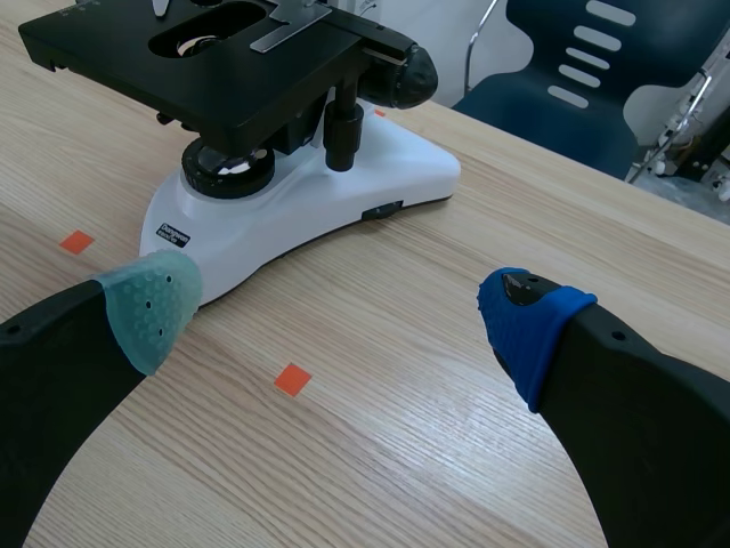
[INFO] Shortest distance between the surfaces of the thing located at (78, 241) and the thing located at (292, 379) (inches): 7.7
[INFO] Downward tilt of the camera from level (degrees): 53
